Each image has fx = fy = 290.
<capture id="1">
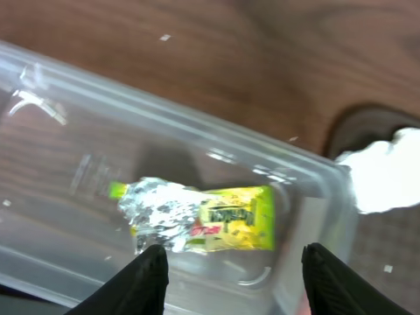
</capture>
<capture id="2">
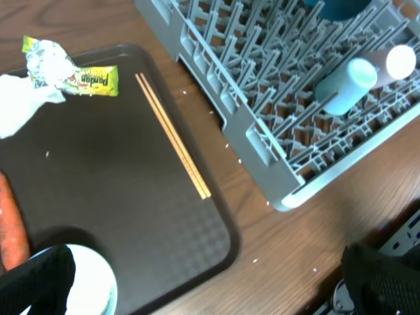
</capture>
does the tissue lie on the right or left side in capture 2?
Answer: Left.
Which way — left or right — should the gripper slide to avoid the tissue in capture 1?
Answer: Left.
